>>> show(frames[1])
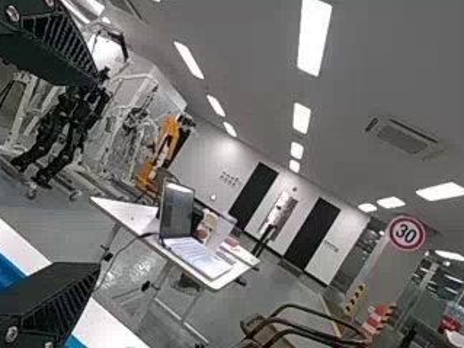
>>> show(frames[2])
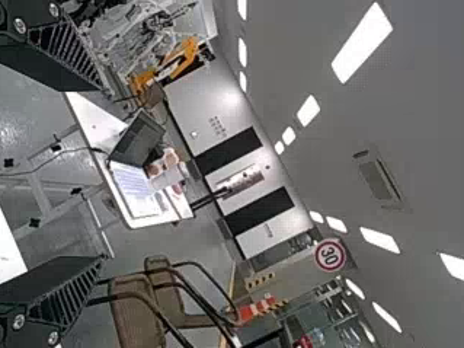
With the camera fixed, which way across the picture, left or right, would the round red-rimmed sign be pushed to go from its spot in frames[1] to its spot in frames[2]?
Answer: left
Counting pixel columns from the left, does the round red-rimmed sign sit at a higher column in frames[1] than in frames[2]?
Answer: yes
